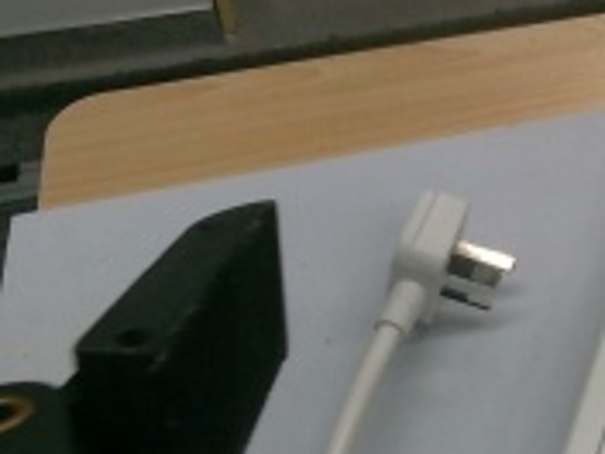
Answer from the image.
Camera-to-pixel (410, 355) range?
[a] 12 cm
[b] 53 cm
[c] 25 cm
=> c
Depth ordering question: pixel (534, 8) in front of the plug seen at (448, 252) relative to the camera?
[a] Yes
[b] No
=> b
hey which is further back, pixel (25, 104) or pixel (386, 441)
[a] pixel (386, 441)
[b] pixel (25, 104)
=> b
